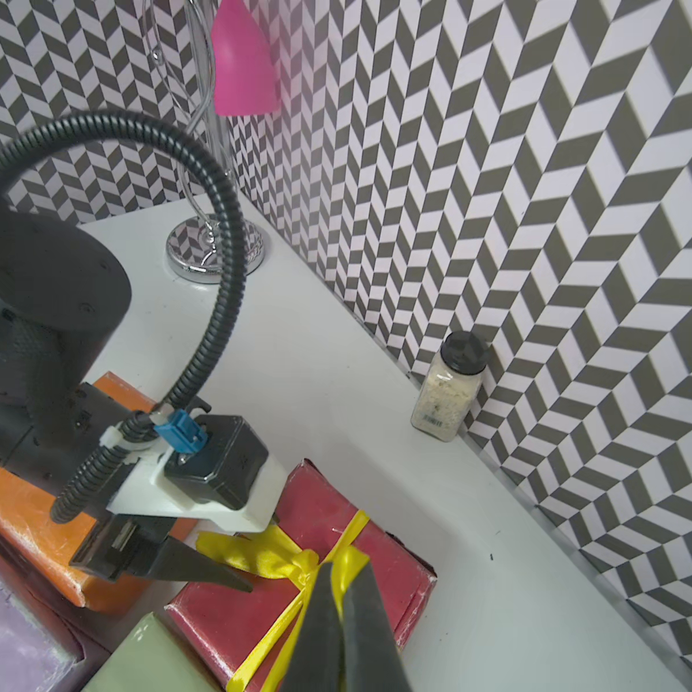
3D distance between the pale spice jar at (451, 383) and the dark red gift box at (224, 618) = 27.3 centimetres
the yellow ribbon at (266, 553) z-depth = 27.1 centimetres
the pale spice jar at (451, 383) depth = 38.6 centimetres
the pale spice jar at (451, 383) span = 11.6 centimetres
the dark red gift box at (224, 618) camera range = 25.3 centimetres
